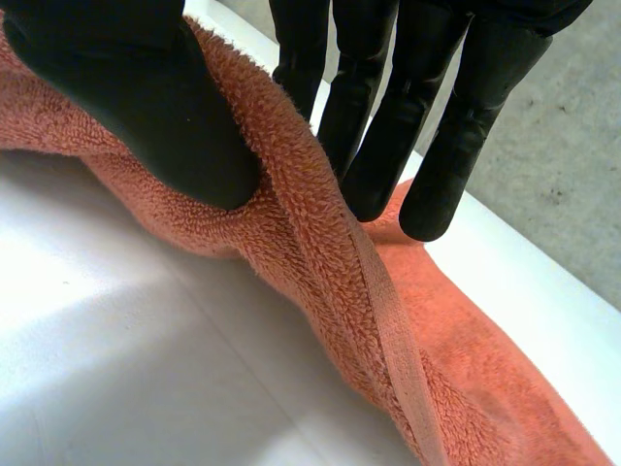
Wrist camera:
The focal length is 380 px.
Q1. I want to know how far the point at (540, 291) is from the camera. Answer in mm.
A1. 471

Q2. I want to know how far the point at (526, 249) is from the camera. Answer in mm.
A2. 544

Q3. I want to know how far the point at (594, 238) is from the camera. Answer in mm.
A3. 532

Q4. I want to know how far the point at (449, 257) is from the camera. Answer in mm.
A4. 420

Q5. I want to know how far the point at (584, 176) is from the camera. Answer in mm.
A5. 526

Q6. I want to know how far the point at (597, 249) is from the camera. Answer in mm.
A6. 533

